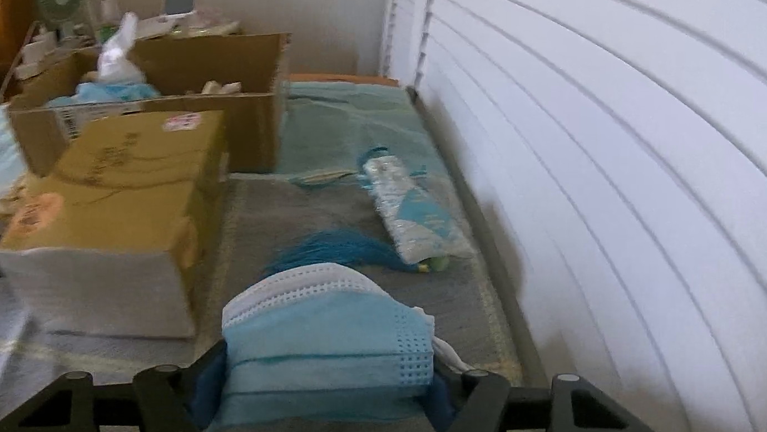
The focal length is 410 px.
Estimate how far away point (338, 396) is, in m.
0.105
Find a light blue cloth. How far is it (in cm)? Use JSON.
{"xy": [88, 93], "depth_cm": 27.1}
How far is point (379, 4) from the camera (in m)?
0.826
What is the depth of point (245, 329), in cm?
11.7
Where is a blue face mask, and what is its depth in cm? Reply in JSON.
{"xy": [317, 342], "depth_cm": 11.0}
